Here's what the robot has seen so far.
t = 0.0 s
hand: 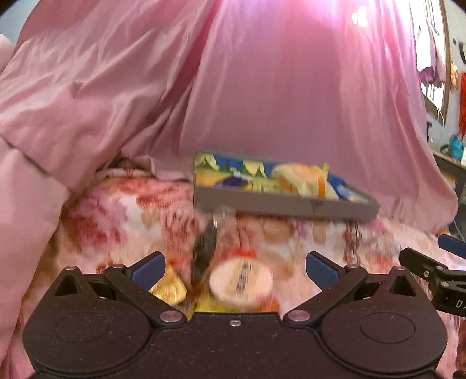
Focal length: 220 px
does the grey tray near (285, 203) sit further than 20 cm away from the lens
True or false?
true

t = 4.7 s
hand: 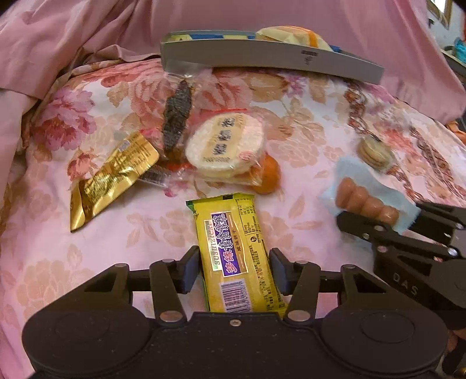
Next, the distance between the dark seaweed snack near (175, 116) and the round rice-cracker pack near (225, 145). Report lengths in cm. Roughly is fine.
6 cm

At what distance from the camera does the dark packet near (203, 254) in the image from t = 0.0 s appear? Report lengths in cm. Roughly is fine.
25 cm

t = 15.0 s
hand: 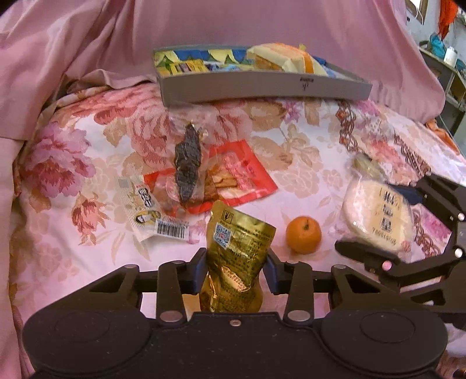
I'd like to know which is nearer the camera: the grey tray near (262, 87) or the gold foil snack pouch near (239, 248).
the gold foil snack pouch

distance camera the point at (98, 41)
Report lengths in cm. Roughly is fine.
23 cm

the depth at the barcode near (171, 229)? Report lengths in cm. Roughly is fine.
19 cm

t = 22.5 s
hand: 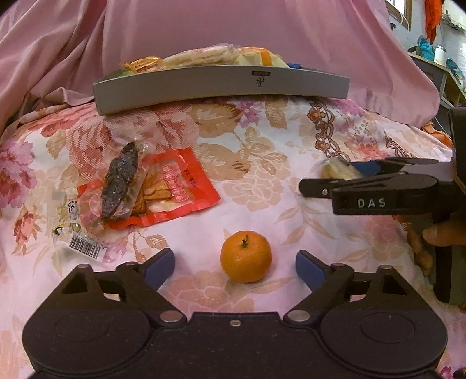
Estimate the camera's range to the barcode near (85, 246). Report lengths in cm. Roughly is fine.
14 cm

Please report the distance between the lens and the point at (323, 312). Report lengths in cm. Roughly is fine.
6 cm

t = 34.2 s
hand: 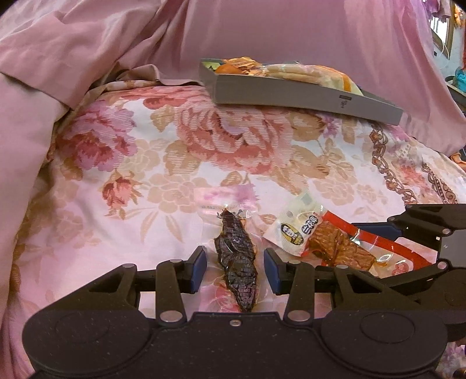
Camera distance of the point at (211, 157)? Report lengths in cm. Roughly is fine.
24 cm

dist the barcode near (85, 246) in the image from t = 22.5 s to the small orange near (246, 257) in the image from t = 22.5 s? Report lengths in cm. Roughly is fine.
12 cm

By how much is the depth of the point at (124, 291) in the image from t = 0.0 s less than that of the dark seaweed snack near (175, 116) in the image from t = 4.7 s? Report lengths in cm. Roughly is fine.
13 cm

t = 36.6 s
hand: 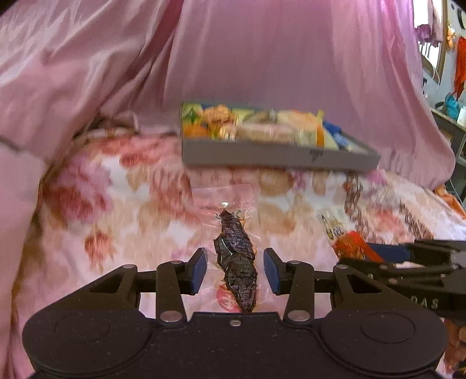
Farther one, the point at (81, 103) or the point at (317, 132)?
the point at (317, 132)

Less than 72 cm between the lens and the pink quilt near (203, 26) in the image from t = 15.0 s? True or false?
true

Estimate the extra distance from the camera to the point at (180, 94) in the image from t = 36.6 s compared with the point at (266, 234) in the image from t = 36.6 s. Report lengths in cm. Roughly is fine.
15 cm

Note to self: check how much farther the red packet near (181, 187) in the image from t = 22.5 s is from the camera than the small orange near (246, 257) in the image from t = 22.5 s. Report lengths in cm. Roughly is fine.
7 cm

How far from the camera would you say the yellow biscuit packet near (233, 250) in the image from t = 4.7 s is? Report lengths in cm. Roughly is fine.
13 cm

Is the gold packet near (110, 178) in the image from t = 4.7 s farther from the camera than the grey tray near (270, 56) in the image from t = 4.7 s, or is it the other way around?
the grey tray

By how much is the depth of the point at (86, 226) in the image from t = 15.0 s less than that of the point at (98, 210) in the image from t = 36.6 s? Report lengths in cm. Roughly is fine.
5 cm

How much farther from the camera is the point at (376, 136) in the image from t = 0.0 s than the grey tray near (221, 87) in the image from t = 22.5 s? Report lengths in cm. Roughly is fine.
34 cm

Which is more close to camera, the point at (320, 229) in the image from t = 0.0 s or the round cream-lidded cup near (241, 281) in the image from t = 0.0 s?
the round cream-lidded cup near (241, 281) in the image from t = 0.0 s

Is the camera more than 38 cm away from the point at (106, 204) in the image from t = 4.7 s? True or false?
false

